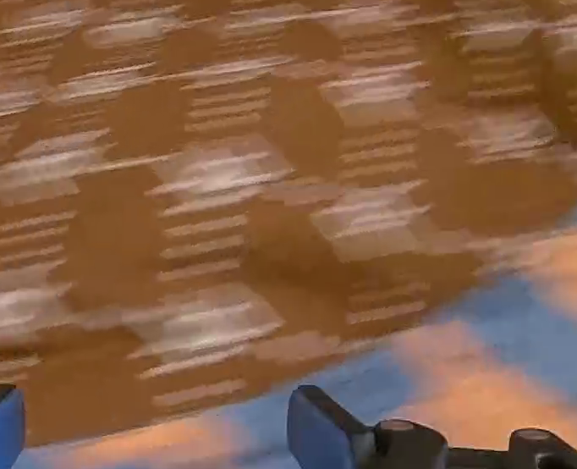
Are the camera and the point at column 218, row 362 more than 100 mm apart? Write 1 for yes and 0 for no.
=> 1
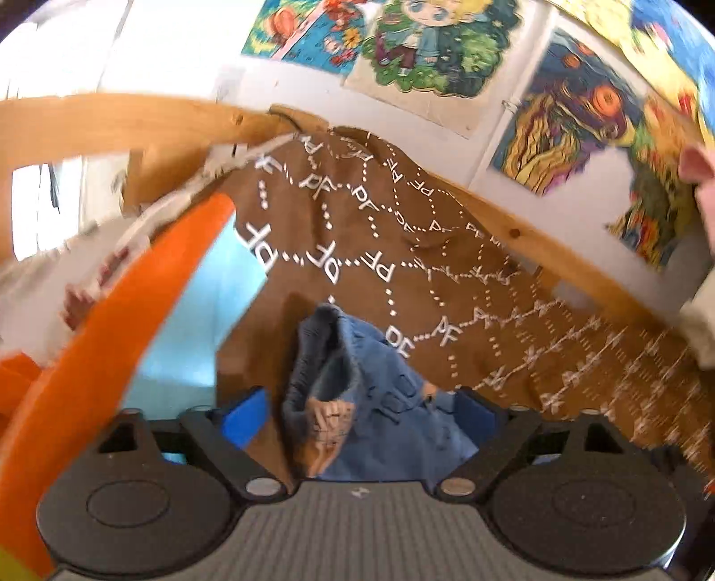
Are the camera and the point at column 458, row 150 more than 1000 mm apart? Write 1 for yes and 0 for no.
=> 0
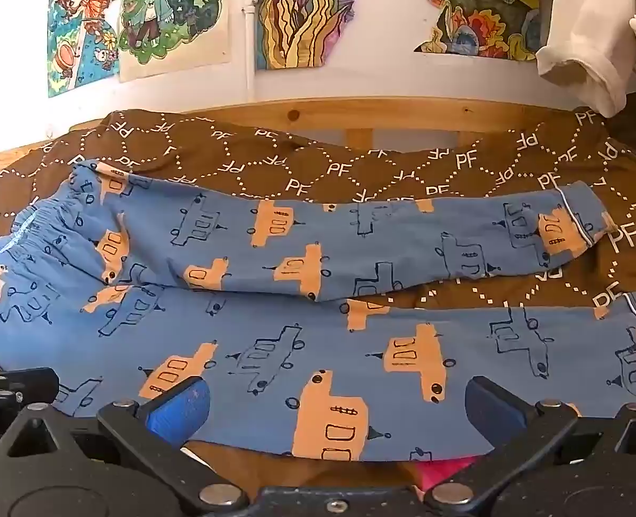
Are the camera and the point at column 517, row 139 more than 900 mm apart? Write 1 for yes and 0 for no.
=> 0
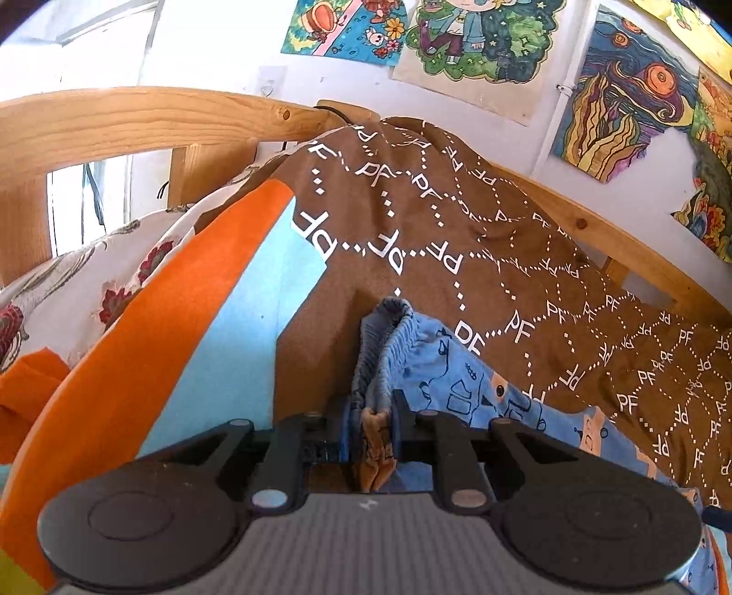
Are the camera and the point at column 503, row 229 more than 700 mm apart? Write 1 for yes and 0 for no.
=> 0
